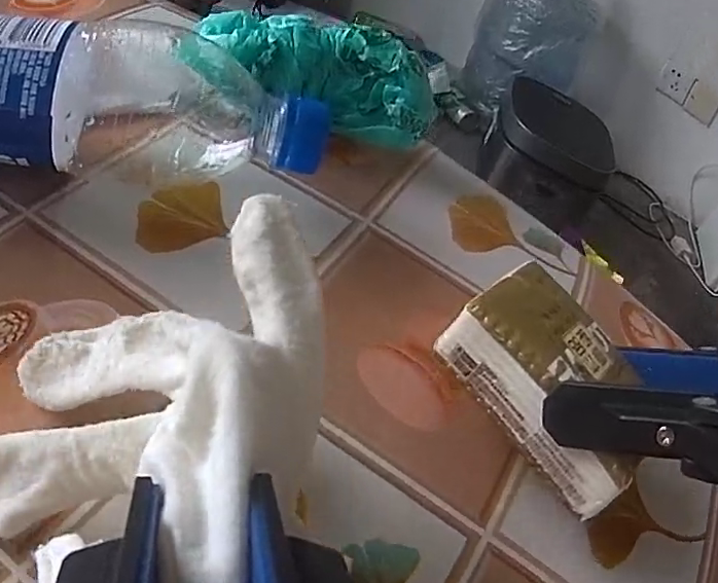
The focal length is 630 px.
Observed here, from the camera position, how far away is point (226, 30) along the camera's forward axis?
26.4 cm

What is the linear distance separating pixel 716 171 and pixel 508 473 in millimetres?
1597

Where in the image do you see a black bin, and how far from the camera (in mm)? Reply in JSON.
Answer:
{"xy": [552, 150], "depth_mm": 1077}

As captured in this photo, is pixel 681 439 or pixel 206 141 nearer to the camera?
pixel 681 439

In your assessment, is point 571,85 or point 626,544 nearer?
point 626,544

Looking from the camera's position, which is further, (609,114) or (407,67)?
(609,114)

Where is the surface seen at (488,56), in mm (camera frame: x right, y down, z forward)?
(315, -529, 1358)

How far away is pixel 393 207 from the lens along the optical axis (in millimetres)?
288

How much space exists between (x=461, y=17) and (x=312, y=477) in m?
1.578

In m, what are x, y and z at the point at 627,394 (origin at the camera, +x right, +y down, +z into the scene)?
(0.080, 0.027, 0.171)

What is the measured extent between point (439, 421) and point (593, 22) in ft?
4.288

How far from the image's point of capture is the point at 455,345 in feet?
0.663

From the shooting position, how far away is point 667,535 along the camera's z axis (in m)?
0.217

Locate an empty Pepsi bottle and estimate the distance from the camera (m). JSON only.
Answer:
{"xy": [28, 88], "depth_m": 0.189}

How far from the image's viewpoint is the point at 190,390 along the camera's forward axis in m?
0.125

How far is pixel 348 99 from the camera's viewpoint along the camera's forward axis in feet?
0.953

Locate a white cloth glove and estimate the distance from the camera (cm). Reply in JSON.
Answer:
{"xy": [192, 397], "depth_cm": 12.4}

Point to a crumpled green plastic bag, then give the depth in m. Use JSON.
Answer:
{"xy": [326, 68], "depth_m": 0.280}

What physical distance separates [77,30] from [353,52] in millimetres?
128

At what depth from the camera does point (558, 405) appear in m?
0.180

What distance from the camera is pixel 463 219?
0.981ft
